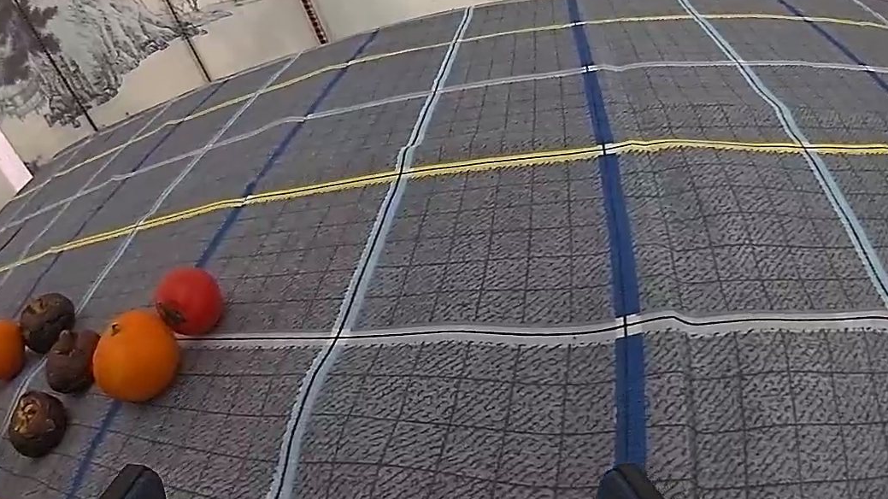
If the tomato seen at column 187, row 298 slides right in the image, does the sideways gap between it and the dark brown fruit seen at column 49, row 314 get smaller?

no

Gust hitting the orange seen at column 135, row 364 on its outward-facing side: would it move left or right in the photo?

right

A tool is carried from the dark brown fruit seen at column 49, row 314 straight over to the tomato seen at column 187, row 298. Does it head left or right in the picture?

right

